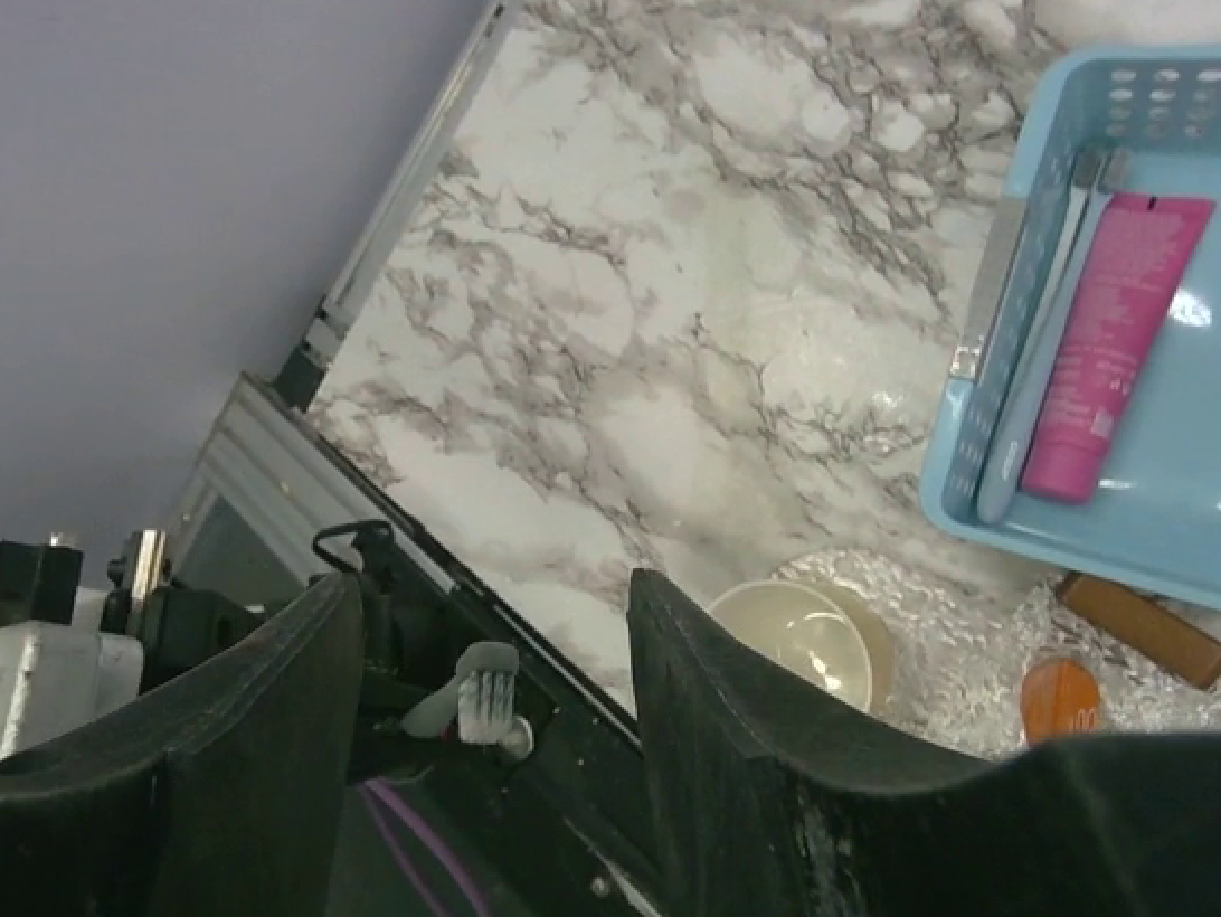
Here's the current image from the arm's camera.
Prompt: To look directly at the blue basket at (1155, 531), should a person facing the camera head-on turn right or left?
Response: Left.

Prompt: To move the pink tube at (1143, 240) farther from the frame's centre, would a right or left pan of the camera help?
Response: Left.

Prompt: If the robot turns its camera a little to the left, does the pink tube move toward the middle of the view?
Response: No.

